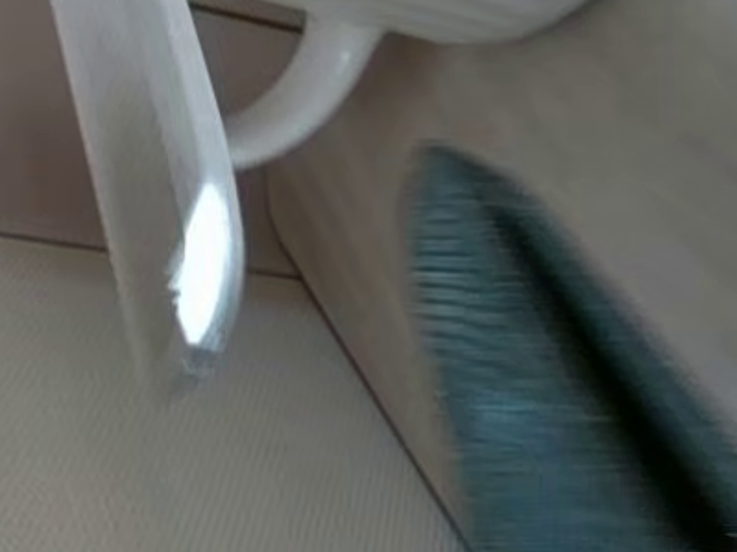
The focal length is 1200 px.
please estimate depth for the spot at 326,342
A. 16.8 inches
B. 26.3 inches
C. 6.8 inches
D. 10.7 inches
D
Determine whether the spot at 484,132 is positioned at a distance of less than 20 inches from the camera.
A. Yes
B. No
A
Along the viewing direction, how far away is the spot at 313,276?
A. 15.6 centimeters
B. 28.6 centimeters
B
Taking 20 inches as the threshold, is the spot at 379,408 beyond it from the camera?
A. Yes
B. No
B
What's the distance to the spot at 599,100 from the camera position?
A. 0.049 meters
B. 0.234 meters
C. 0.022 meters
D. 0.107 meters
B
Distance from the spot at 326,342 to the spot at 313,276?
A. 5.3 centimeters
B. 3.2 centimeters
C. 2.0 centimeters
C
